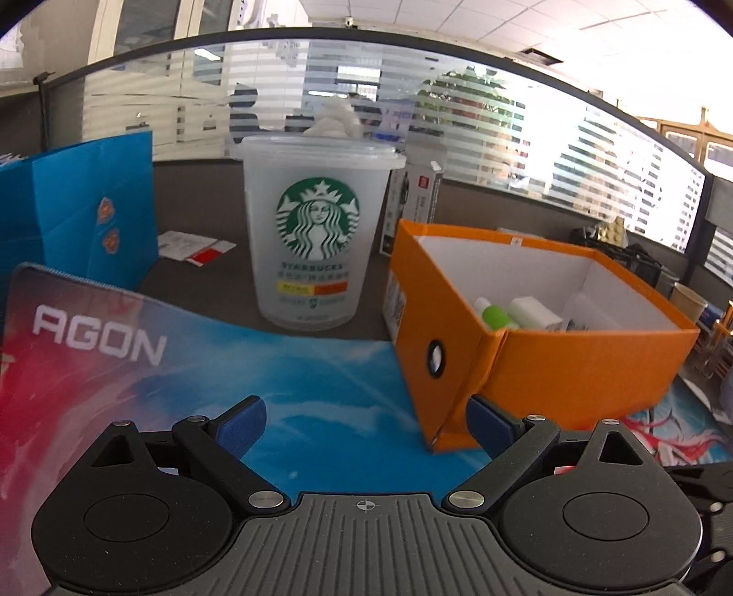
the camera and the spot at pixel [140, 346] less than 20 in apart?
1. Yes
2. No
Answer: 1
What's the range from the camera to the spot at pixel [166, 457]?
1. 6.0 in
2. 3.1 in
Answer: 2
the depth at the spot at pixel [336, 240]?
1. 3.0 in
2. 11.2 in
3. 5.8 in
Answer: 2
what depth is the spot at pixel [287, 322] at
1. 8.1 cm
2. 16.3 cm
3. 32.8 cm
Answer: 3
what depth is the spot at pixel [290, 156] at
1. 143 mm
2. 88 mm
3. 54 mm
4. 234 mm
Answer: 4
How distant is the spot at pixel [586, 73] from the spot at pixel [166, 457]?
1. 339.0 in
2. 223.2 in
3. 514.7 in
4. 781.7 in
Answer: 2
